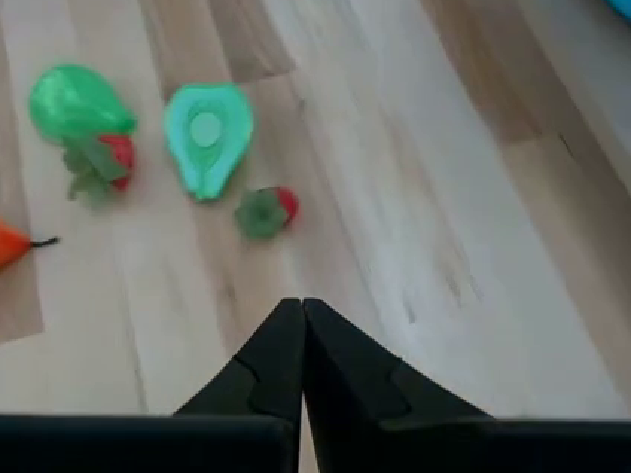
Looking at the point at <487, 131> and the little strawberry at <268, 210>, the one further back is the point at <487, 131>.
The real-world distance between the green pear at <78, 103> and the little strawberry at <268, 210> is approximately 0.120 meters.
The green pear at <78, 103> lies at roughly 0.250 meters from the camera.
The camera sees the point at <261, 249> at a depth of 0.257 meters.
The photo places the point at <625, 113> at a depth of 0.244 meters.
